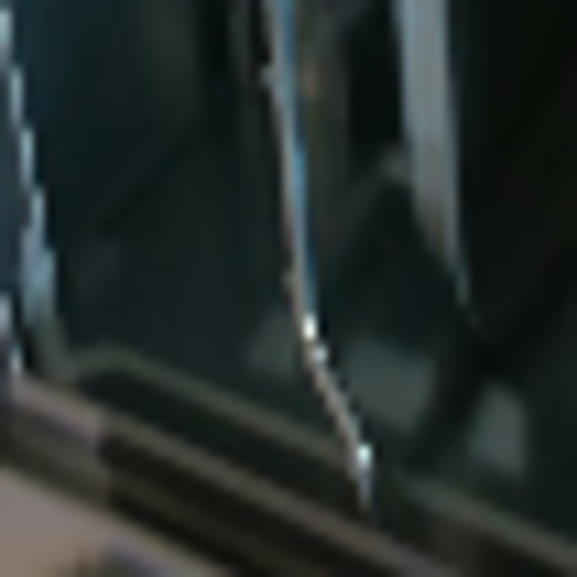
**What's the camera's distance to the point at <59, 430>? In cm, please. Round it. Leave out the unit.**
25

**i need the depth for the point at <146, 495>
In cm, please. Round it. Leave out the unit.**
24

**Of the point at <114, 27> and the point at <136, 538>, which one is farther from the camera?**
point at <114, 27>

**Find the distance between the point at <5, 353> and the camera. In cm, please. Round it. Leave out the unit.**
26

